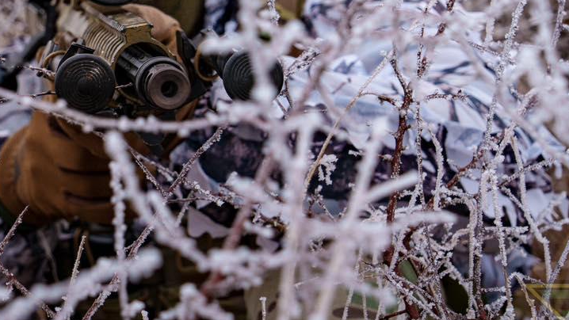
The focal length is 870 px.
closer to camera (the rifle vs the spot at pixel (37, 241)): rifle
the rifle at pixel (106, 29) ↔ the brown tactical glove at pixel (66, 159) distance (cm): 11.8
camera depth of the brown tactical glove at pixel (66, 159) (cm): 58.7
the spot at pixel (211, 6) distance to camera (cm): 68.2
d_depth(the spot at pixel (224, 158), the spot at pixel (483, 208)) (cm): 23.7
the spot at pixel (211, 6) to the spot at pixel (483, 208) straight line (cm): 32.0
